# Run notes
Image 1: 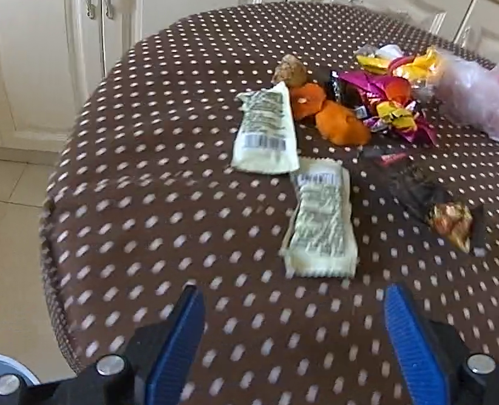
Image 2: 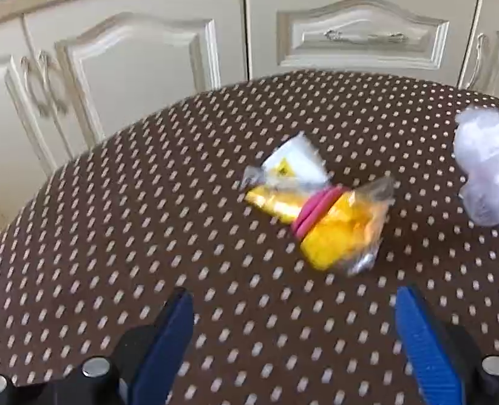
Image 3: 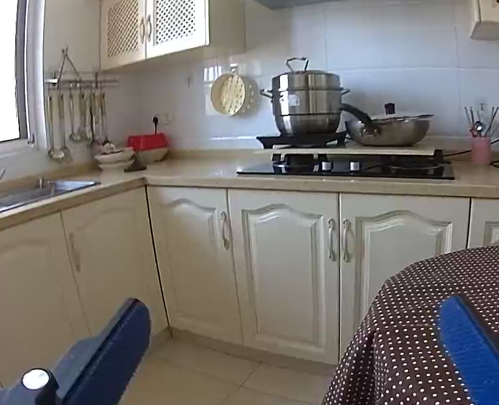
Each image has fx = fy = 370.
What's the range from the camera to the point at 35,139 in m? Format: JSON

{"answer_m": 1.761}

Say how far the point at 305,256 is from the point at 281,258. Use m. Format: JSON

{"answer_m": 0.092}

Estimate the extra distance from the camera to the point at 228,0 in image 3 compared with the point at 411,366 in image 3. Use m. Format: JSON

{"answer_m": 1.342}

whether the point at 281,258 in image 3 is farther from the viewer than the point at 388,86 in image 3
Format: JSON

{"answer": false}

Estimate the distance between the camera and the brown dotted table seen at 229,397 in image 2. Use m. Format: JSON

{"answer_m": 0.140}

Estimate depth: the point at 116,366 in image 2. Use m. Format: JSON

{"answer_m": 0.076}

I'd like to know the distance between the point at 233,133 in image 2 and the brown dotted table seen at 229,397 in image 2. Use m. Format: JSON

{"answer_m": 0.185}

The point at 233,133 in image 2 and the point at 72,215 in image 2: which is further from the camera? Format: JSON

{"answer": "point at 233,133 in image 2"}

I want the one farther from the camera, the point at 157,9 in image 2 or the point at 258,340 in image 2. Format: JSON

{"answer": "point at 157,9 in image 2"}

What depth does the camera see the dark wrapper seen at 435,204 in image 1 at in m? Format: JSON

{"answer_m": 0.199}

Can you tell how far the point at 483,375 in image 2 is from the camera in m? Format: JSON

{"answer_m": 0.063}

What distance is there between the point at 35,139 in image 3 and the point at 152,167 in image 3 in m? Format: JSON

{"answer_m": 0.700}

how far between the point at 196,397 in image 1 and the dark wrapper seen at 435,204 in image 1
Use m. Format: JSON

{"answer_m": 0.164}

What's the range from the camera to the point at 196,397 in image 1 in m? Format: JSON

{"answer_m": 0.126}

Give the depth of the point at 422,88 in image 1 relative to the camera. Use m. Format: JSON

{"answer_m": 0.259}

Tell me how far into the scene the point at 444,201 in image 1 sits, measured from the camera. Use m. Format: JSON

{"answer_m": 0.203}

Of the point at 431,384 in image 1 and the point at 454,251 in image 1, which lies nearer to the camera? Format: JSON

{"answer": "point at 431,384 in image 1"}

